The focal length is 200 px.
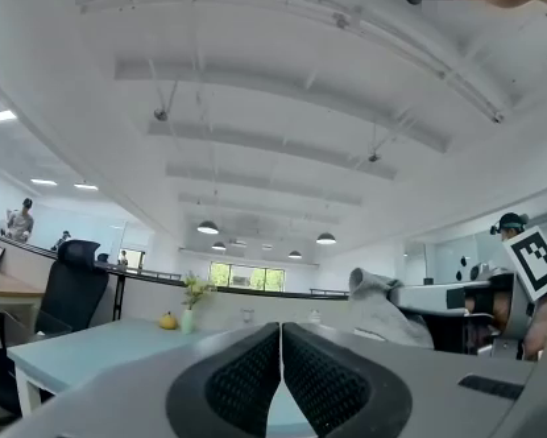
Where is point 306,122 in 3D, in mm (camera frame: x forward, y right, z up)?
(3209, 561, 1669)

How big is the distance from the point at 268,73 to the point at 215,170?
2902 mm

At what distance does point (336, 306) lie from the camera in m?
1.198

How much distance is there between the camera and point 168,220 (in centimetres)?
524.9

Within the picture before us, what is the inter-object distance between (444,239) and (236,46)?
5.910 meters

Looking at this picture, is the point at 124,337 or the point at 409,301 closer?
the point at 409,301

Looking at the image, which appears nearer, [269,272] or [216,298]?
[216,298]

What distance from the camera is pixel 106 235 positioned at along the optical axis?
4.387 metres

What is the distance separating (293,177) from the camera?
4870mm

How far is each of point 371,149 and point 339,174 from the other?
1031mm

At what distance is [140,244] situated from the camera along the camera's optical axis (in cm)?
471.7

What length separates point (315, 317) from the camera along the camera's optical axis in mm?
1028

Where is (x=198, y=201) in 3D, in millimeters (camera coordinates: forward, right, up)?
(5685, -2225, 536)

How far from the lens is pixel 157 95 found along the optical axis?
257.9 cm

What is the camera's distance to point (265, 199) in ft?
18.989

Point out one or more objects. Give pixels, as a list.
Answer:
- cloth [384, 302]

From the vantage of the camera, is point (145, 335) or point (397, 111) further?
point (397, 111)

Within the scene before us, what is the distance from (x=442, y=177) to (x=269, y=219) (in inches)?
190.28
